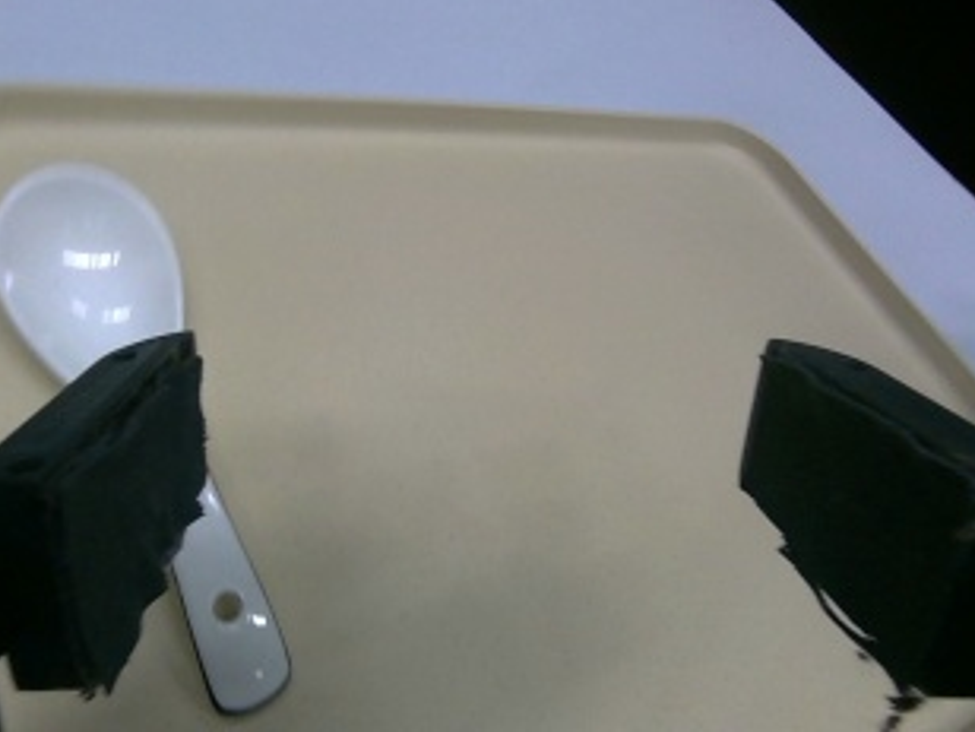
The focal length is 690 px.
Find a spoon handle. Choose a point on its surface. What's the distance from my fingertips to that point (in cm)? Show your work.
Where the fingertips would meet: at (474, 391), depth ≈ 11.2 cm
Spoon handle: at (232, 622), depth ≈ 15.0 cm
Ahead = object depth - fingertip depth = 15.0 - 11.2 = 3.8 cm
Right of the fingertips ≈ -4.9 cm
Down from the fingertips ≈ 5.3 cm
Distance = sqrt(ahead^2 + right^2 + down^2) = sqrt(3.8^2 + (-4.9)^2 + 5.3^2) = 8.2 cm
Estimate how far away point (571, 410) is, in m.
0.22
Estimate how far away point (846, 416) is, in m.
0.08
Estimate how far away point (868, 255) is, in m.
0.32
